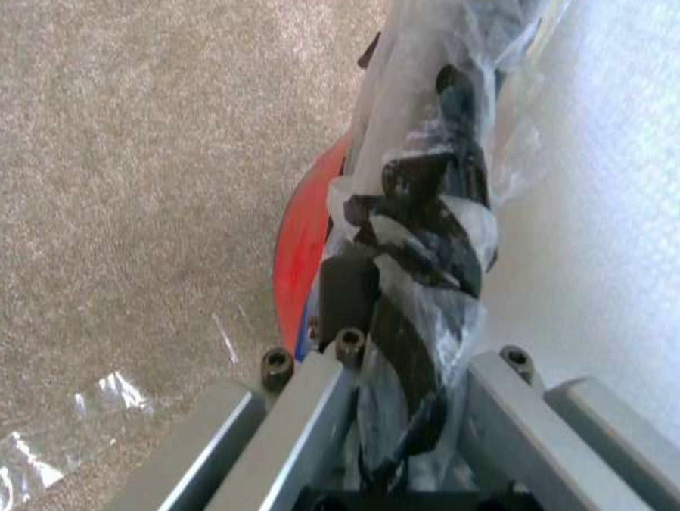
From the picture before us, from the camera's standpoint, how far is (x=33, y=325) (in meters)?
0.31

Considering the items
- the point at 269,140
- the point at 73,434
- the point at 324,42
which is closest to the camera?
the point at 73,434

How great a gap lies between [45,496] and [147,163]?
0.23 meters

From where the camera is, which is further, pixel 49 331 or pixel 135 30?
pixel 135 30

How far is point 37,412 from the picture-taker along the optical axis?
29.9 centimetres

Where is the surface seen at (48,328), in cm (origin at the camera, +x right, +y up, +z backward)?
(-25.1, -4.7, -30.9)

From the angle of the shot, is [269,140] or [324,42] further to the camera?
[324,42]

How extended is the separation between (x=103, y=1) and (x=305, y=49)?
0.22 metres

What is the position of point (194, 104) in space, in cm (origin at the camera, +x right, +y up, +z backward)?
(-15.9, 12.3, -39.5)

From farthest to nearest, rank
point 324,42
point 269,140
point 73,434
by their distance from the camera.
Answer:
point 324,42
point 269,140
point 73,434

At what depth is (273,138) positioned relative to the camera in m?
0.42

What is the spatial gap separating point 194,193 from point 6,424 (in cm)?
21.0

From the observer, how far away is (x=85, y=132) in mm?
349

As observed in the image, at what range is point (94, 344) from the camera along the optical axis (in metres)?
0.32

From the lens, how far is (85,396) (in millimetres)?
313

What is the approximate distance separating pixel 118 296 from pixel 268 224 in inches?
5.97

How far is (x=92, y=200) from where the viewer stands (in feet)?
1.11

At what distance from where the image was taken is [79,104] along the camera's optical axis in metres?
0.35

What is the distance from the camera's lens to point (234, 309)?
0.37m

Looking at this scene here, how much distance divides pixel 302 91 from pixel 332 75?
0.05m

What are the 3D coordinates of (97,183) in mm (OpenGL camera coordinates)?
(-231, 51, -343)

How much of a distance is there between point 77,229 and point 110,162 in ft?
0.19
